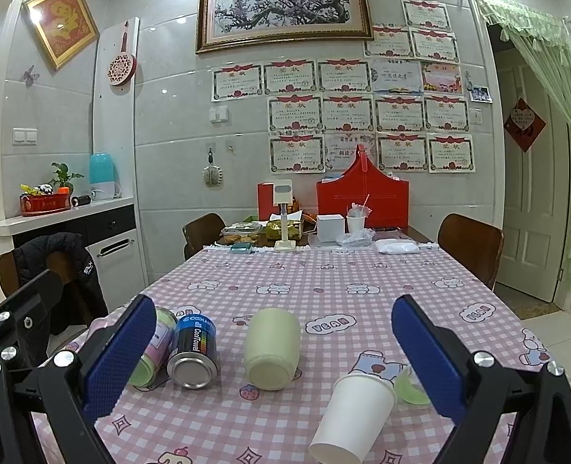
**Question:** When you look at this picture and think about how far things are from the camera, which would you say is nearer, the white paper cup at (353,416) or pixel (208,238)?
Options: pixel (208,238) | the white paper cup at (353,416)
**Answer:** the white paper cup at (353,416)

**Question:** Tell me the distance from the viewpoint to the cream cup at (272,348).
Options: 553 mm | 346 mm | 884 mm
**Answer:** 346 mm

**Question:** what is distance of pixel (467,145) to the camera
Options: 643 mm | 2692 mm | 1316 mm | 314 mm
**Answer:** 1316 mm

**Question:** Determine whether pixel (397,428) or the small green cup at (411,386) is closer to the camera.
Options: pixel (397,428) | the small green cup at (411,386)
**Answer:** pixel (397,428)

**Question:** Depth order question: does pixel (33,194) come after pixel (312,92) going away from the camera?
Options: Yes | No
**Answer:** No

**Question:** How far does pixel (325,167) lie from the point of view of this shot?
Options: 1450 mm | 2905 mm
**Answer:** 1450 mm

